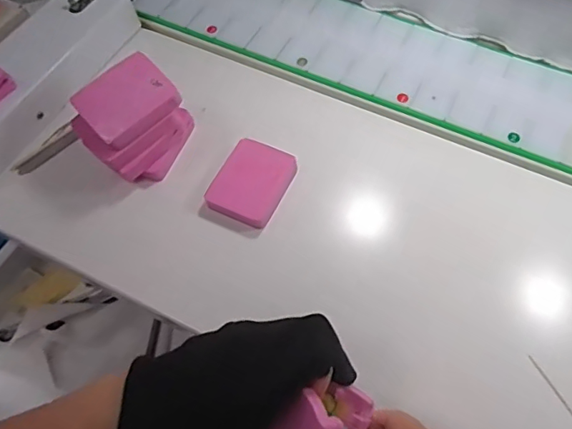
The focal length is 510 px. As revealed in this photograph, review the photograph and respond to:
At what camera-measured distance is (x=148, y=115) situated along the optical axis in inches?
16.90

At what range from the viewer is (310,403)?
0.298m

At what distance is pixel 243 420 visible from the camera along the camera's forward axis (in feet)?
1.008

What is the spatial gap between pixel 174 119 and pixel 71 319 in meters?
0.221

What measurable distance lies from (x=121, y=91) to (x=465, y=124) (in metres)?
0.311

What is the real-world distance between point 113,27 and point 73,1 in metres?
0.052

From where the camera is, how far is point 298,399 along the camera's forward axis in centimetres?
30.9

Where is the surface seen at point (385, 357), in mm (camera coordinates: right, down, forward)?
(153, 207, 780)

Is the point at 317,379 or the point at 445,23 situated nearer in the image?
the point at 317,379

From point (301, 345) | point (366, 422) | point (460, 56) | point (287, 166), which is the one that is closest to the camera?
point (301, 345)

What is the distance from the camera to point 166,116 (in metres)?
0.443

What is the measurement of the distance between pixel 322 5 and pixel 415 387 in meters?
0.560

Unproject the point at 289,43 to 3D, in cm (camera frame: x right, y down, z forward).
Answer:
(0.5, -18.6, 53.4)

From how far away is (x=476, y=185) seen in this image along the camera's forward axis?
711 millimetres

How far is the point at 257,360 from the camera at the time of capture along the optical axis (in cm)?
30.9

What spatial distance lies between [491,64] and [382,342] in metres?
0.452

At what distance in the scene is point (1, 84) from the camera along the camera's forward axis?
0.478 meters

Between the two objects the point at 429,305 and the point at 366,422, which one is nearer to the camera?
the point at 366,422

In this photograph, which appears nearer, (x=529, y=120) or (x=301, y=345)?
(x=301, y=345)

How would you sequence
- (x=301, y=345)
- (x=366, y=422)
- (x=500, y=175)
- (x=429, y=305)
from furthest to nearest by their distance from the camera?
(x=429, y=305), (x=500, y=175), (x=366, y=422), (x=301, y=345)

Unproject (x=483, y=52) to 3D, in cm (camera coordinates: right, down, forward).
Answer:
(21.4, -17.4, 50.3)

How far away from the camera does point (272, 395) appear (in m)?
0.303

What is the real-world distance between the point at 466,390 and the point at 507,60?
0.495 metres
